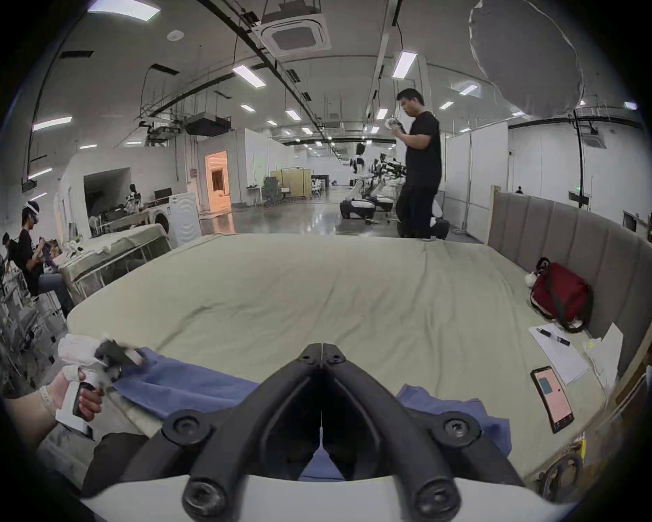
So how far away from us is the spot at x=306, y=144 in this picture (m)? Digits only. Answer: 6.998
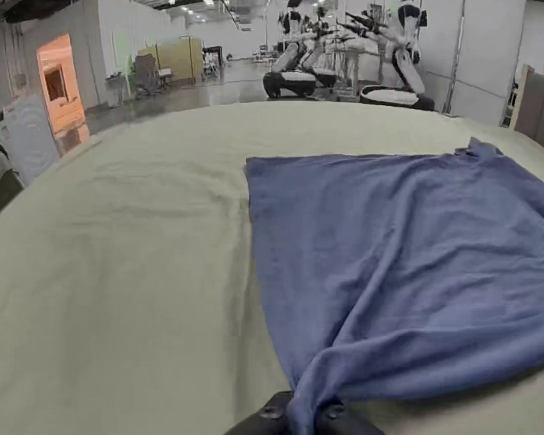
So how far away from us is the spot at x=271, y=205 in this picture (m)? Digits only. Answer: 0.351
